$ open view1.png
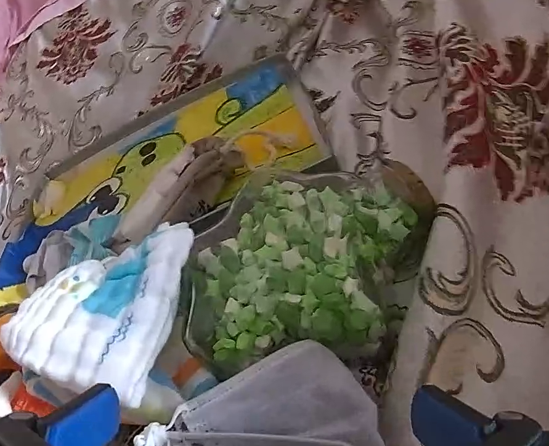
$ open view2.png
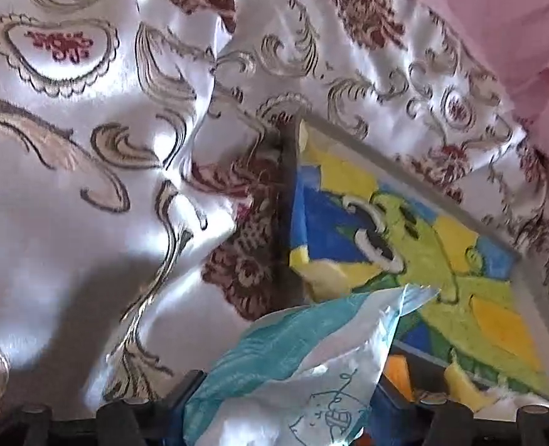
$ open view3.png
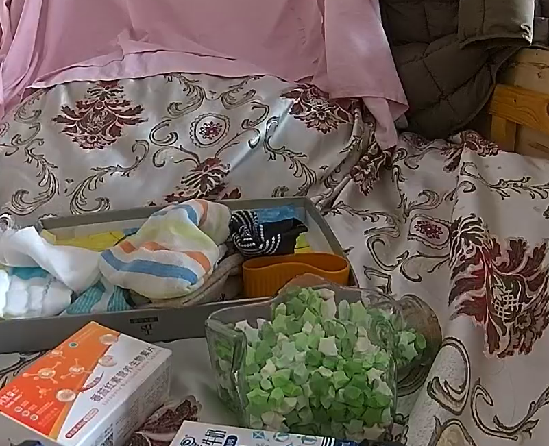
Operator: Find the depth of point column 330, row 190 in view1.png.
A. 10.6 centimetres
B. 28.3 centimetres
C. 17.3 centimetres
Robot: B.
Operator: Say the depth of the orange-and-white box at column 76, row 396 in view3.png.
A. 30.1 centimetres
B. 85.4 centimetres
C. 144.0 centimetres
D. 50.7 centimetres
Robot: A.
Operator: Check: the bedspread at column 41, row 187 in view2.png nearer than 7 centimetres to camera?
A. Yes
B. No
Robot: B.
